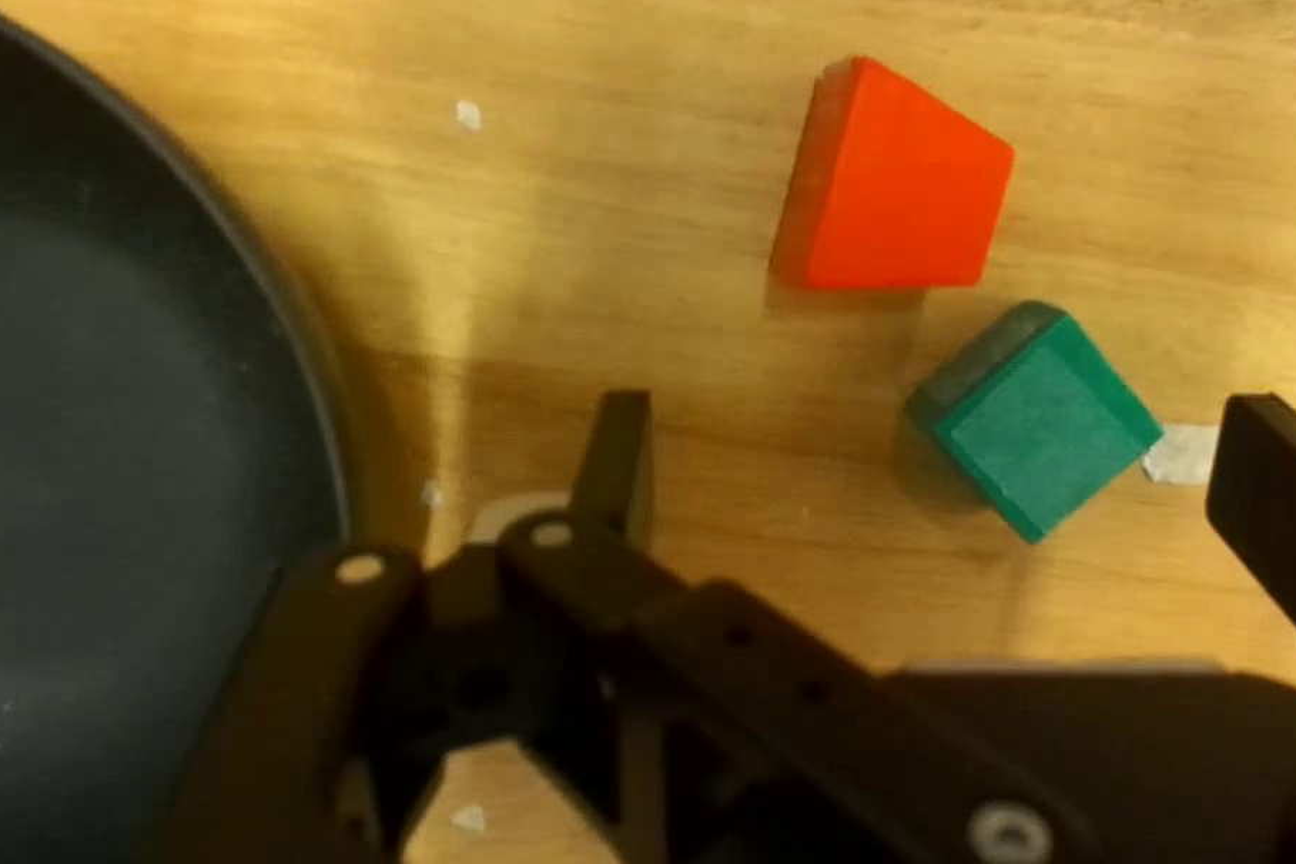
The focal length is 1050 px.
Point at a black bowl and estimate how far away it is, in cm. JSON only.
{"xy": [47, 409], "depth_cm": 20.9}
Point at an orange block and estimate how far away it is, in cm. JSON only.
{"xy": [913, 193], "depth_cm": 17.5}
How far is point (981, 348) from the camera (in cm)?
21.0
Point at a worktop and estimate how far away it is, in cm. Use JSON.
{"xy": [589, 123], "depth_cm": 20.8}
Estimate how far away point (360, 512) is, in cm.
15.6
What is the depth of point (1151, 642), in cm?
23.4
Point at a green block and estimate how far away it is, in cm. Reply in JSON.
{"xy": [1041, 424], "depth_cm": 19.8}
